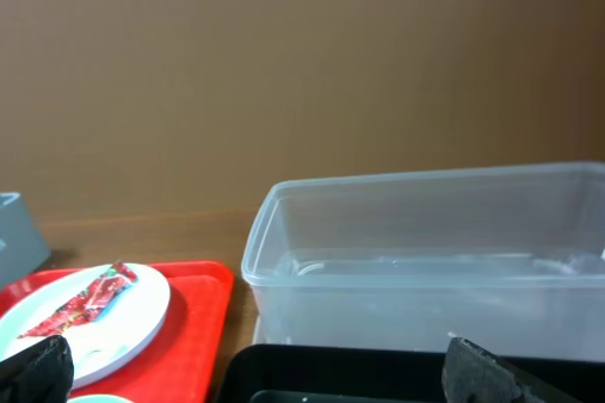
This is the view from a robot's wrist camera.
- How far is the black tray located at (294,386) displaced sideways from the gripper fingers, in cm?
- 2.7cm to the right, more or less.
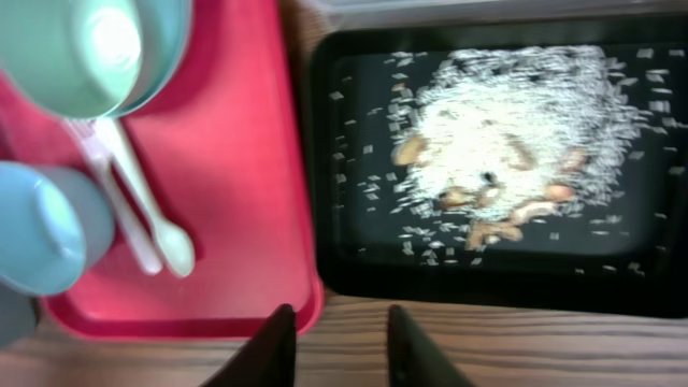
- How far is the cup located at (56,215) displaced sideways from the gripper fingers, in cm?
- 27.9cm to the left, more or less.
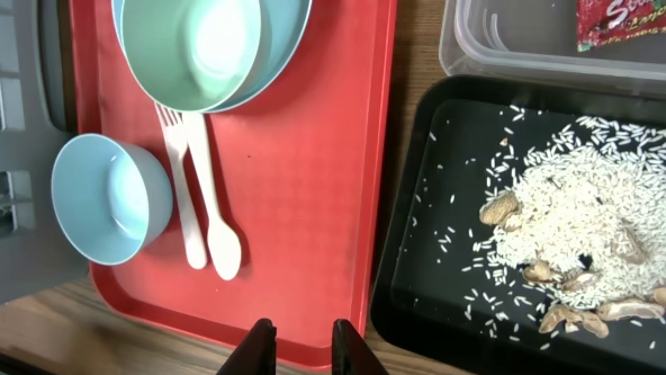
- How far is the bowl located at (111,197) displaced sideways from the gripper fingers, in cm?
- 20.0cm to the left, more or less.
